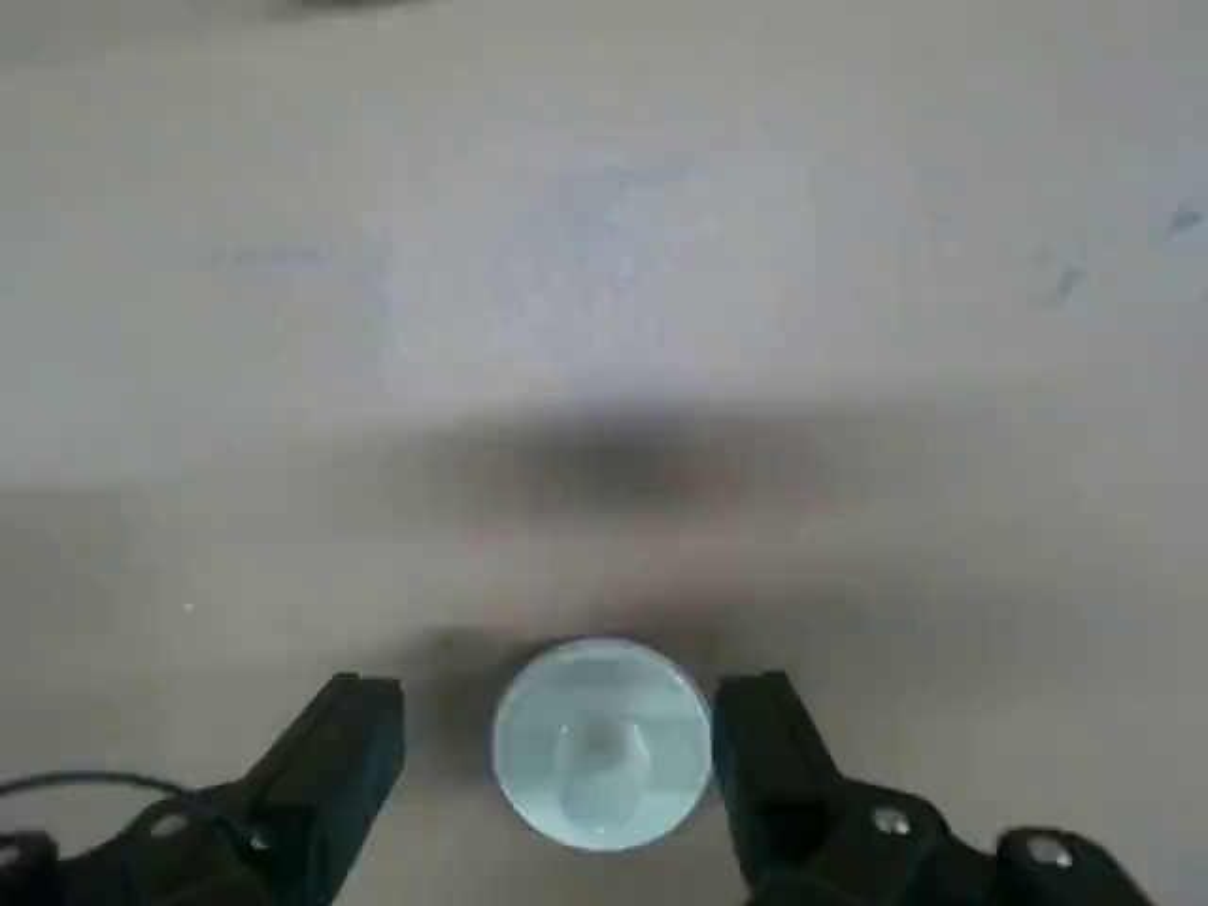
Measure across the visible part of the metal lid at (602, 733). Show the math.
Physical size ~ 5.9 cm
Endpoints: (602, 638), (602, 850)
Apparent size = 850 - 638 = 212 px
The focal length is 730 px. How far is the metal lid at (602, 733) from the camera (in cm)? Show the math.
Depth = focal length * physical size / apparent size = 730 * 5.9 / 212 = 20.3 cm
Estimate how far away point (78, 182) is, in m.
0.190
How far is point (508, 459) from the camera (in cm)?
19.7
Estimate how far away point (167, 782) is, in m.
0.208
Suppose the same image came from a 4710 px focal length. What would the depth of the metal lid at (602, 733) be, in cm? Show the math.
Depth = focal length * physical size / apparent size = 4710 * 5.9 / 212 = 131.1 cm
